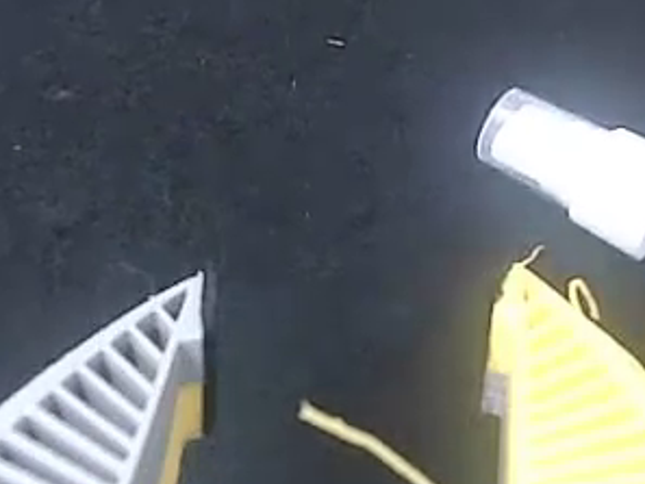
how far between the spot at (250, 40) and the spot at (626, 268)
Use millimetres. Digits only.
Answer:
105
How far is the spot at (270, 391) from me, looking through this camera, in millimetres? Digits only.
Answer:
195
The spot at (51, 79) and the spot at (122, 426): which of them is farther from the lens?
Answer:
spot at (51, 79)
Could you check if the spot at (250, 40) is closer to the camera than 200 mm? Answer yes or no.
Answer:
No.
